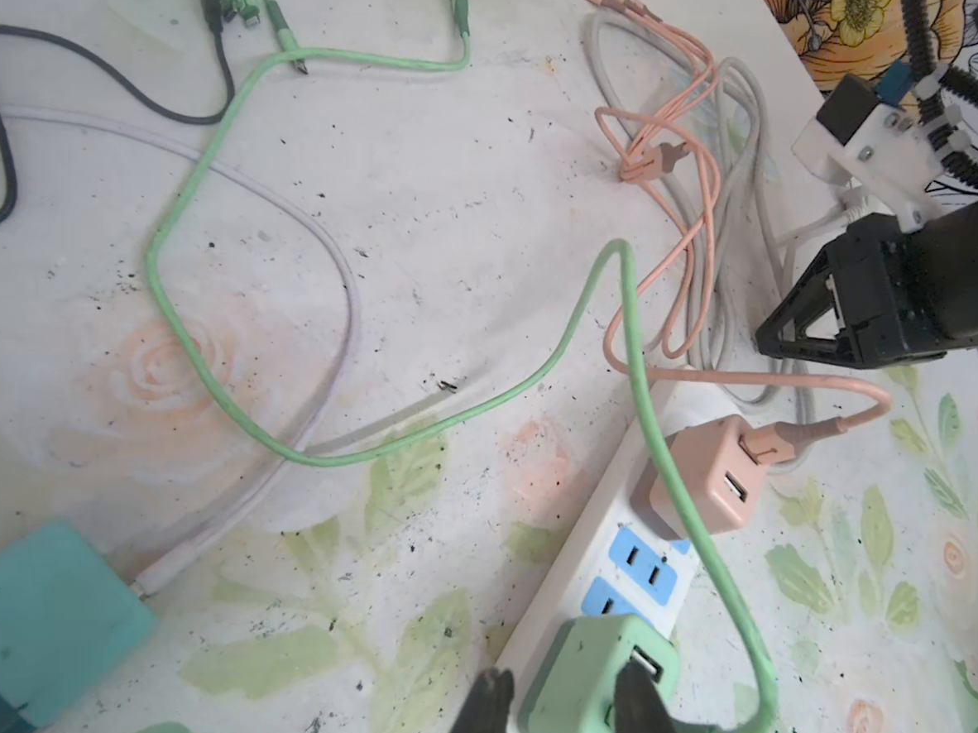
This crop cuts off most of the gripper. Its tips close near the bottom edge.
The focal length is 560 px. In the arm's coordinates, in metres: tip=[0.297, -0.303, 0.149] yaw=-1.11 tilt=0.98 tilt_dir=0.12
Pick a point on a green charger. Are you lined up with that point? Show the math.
Green charger: pixel (564, 716)
Where the gripper would land if lowered straight down: (391, 683)
Error right in the image ≈ 0.042 m
Error up in the image ≈ -0.007 m
Image right, in the arm's axes = (cos(yaw), sin(yaw)) = (cos(-1.11), sin(-1.11)) = (0.445, -0.896)
Image up, in the arm's axes = (-sin(yaw), cos(yaw)) = (0.896, 0.445)
Move = error right × image right + error up × image up = 0.042 × (0.445, -0.896) + (-0.007) × (0.896, 0.445) = (0.012, -0.041) m
New position = tip + move = (0.297, -0.303) + (0.012, -0.041) = (0.309, -0.344) m
Length of the move = √(0.012² + (-0.041)²) = 0.043 m
Lined up (within 0.02 m)? 0.043 ≥ 0.02, so no
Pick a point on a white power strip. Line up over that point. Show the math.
White power strip: pixel (620, 568)
Where the gripper would land if lowered straight down: (391, 683)
Error right in the image ≈ 0.082 m
Error up in the image ≈ 0.039 m
Image right, in the arm's axes = (cos(yaw), sin(yaw)) = (cos(-1.11), sin(-1.11)) = (0.445, -0.896)
Image up, in the arm's axes = (-sin(yaw), cos(yaw)) = (0.896, 0.445)
Move = error right × image right + error up × image up = 0.082 × (0.445, -0.896) + 0.039 × (0.896, 0.445) = (0.071, -0.056) m
New position = tip + move = (0.297, -0.303) + (0.071, -0.056) = (0.368, -0.359) m
Length of the move = √(0.071² + (-0.056)²) = 0.090 m
Lined up to begin with (within 0.02 m)? 0.090 ≥ 0.02, so no
